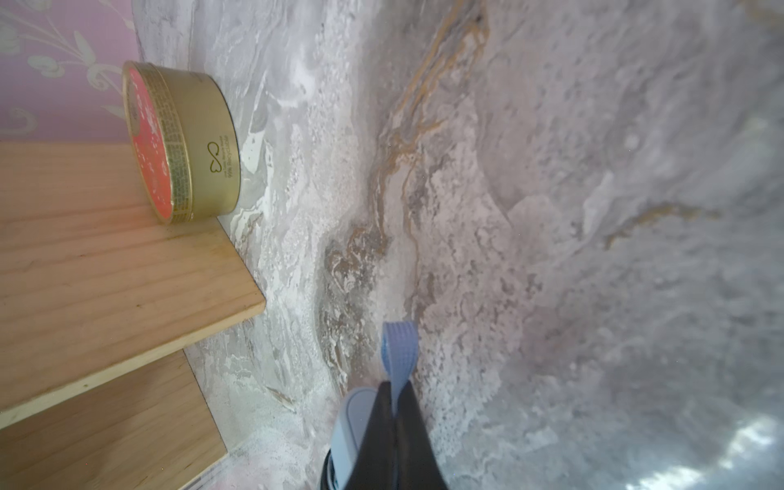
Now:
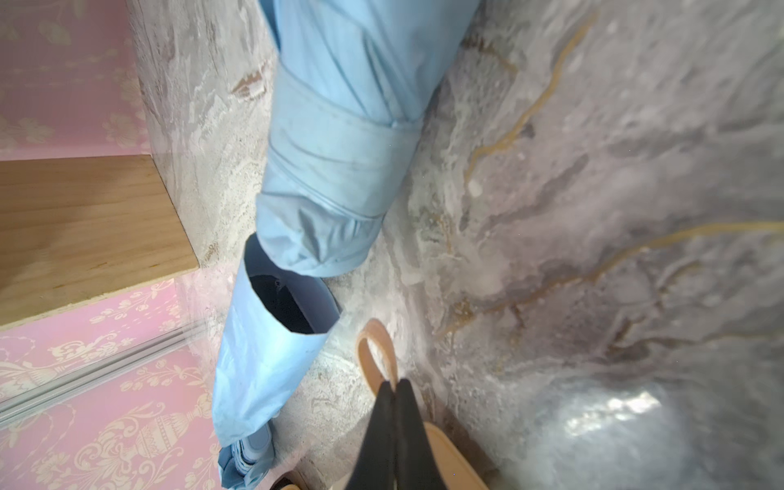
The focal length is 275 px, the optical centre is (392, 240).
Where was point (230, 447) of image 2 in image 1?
out of view
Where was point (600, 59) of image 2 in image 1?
out of view
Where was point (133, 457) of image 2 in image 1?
out of view
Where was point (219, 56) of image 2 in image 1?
[256, 361]
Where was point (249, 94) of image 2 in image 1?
[281, 400]
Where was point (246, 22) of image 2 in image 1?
[280, 368]
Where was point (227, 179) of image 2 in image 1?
[260, 425]
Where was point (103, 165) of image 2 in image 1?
[141, 369]
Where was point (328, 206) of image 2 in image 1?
out of view
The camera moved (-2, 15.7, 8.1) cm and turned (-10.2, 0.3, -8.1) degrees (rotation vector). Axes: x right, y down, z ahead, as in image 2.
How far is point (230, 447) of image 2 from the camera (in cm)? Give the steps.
Same point in image 1: out of view, so can't triangulate
Depth by eye ≈ 36.2 cm
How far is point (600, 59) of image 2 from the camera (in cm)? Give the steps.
Same point in image 1: out of view, so can't triangulate
Depth by eye ≈ 6.1 cm
